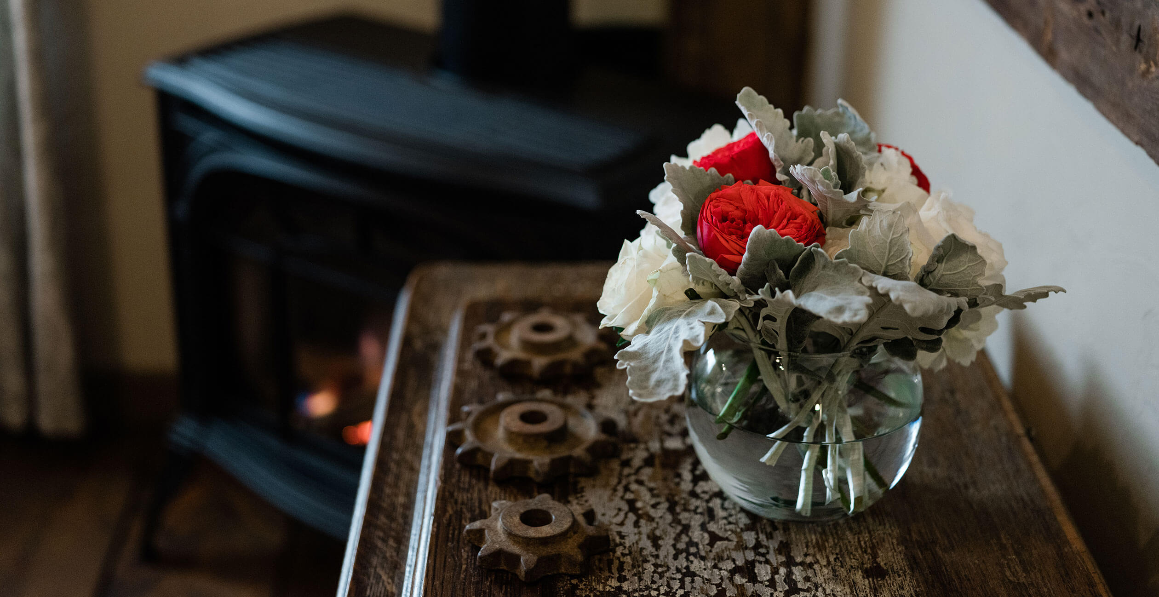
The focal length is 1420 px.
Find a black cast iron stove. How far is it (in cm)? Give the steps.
Location: (369, 211)
Endpoints: (146, 536), (605, 44)
Size in pixels = sqrt((605 - 146)^2 + (536 - 44)^2) = 673 px
Actual size: about 72.5 cm
Depth = focal length * actual size / size in pixels = 1420 * 72.5 / 673 = 153.0 cm
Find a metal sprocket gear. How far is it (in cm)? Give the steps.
Location: (532, 437)
Endpoints: (447, 433), (614, 439)
Size in pixels = sqrt((614 - 447)^2 + (439 - 433)^2) = 167 px
Actual size: about 10.9 cm
Depth = focal length * actual size / size in pixels = 1420 * 10.9 / 167 = 92.7 cm
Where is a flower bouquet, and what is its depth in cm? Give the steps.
Location: (800, 306)
Endpoints: (796, 518), (807, 108)
Size in pixels = sqrt((807 - 796)^2 + (518 - 108)^2) = 410 px
Actual size: about 23.3 cm
Depth = focal length * actual size / size in pixels = 1420 * 23.3 / 410 = 80.7 cm
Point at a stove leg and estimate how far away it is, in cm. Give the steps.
Location: (170, 478)
Endpoints: (141, 558), (192, 419)
Size in pixels = sqrt((192 - 141)^2 + (558 - 419)^2) = 148 px
Actual size: about 18.8 cm
Depth = focal length * actual size / size in pixels = 1420 * 18.8 / 148 = 180.4 cm
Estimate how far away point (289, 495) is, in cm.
161.8
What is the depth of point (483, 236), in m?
1.380
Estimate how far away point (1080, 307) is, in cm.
92.7
